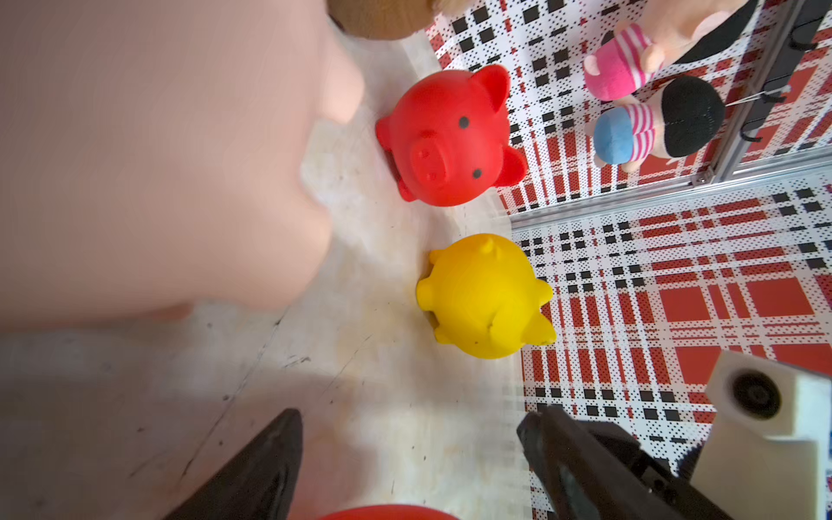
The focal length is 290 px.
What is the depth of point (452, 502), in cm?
27.5
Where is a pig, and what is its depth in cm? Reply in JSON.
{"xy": [443, 134], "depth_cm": 21.3}
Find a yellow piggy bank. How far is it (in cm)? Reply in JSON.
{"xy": [483, 293], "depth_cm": 24.7}
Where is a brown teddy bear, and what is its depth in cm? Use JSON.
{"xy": [368, 18], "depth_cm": 20.3}
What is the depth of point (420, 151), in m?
0.218
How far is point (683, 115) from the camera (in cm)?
46.3
